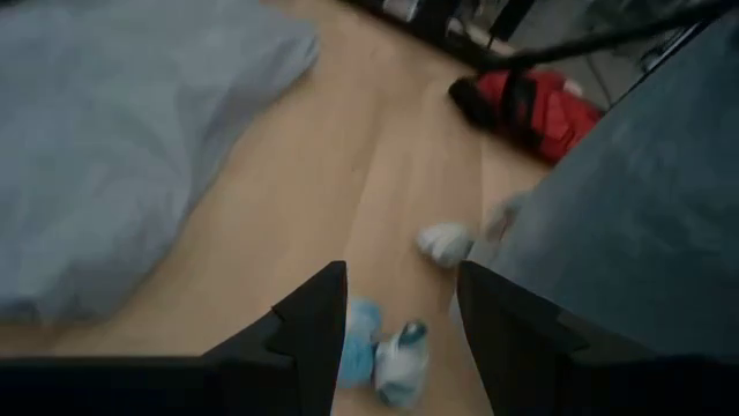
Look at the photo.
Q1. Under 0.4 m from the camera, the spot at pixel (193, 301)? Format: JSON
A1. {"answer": true}

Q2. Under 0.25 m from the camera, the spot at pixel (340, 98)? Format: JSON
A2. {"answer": false}

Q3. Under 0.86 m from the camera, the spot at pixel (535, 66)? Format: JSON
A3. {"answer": true}

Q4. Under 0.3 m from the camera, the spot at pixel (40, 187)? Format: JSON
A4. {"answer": true}

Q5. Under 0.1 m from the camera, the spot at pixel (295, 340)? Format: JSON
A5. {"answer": true}

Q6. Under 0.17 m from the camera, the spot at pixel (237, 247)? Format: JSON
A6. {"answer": false}

